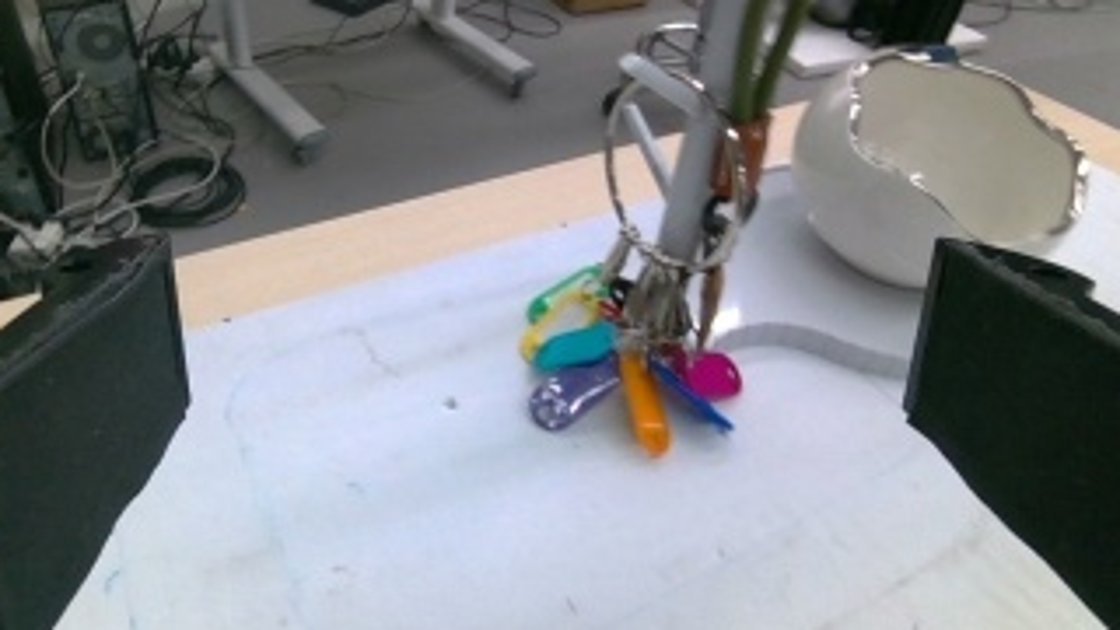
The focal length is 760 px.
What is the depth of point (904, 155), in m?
0.437
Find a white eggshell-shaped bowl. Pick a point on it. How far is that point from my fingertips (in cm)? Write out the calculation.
Where the fingertips would meet: pixel (534, 274), depth ≈ 11.4 cm
White eggshell-shaped bowl: pixel (929, 155), depth ≈ 43.1 cm
Forward = object depth - fingertip depth = 43.1 - 11.4 = 31.7 cm
Right of the fingertips ≈ 25.3 cm
Down from the fingertips ≈ -4.6 cm
Total distance = √(forward² + right² + down²) = √(31.7² + 25.3² + (-4.6)²) = 40.8 cm
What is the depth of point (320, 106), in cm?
181.0
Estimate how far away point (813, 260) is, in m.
0.418
